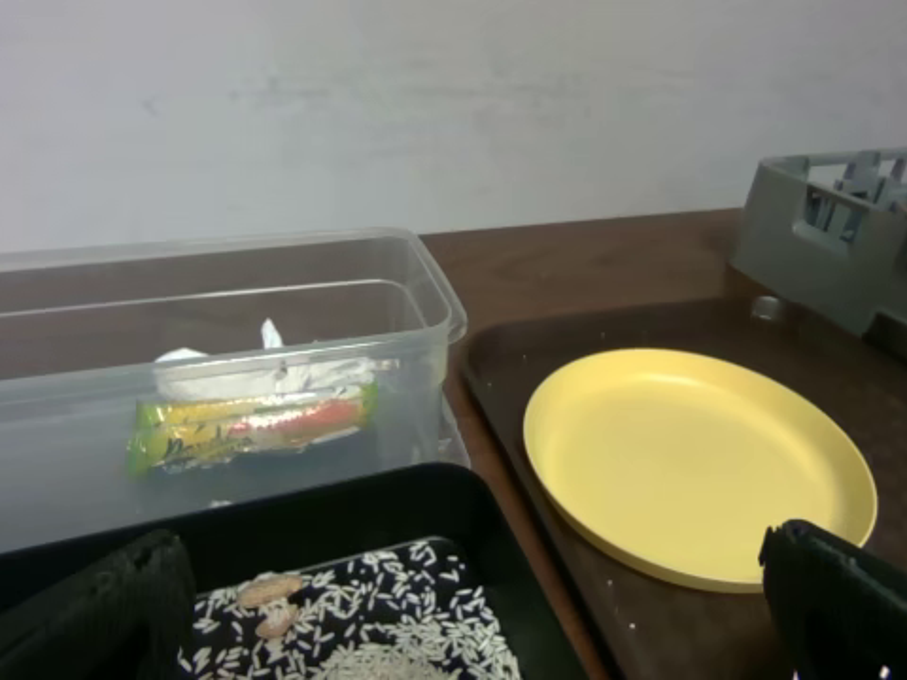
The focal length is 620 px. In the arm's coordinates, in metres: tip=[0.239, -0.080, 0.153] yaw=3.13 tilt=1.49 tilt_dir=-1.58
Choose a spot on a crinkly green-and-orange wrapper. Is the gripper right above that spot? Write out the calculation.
Crinkly green-and-orange wrapper: pixel (193, 433)
Spot straight below the gripper: below the picture
Offset right in the picture ≈ -0.112 m
Offset up in the picture ≈ 0.136 m
Picture right, in the arm's axes = (cos(yaw), sin(yaw)) = (cos(3.13), sin(3.13)) = (-1.000, 0.012)
Picture up, in the arm's axes = (-sin(yaw), cos(yaw)) = (-0.012, -1.000)
Move = offset right × picture right + offset up × picture up = -0.112 × (-1.000, 0.012) + 0.136 × (-0.012, -1.000) = (0.110, -0.137) m
Target = tip + move = (0.239, -0.080) + (0.110, -0.137) = (0.349, -0.217) m
Distance to move = √(0.110² + (-0.137)²) = 0.176 m
Lined up (within 0.02 m)? 0.176 ≥ 0.02, so no
